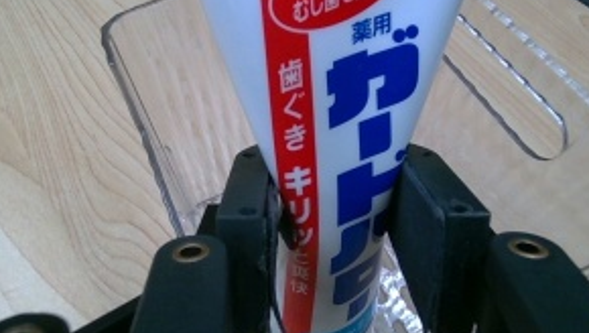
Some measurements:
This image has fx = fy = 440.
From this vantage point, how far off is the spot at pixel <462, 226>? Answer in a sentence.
Along the camera's viewing axis, the spot at pixel <462, 226> is 0.071 m out.

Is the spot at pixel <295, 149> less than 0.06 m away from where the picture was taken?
no

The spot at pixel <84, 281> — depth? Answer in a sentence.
The depth of the spot at pixel <84, 281> is 0.183 m.

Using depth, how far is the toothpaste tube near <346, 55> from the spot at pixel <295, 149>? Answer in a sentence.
distance from the toothpaste tube near <346, 55> to the spot at pixel <295, 149> is roughly 0.019 m

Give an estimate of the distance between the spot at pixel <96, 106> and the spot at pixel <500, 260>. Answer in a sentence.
distance from the spot at pixel <96, 106> to the spot at pixel <500, 260> is roughly 0.215 m

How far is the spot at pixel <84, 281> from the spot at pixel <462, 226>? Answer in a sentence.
The distance separating the spot at pixel <84, 281> and the spot at pixel <462, 226> is roughly 0.163 m.

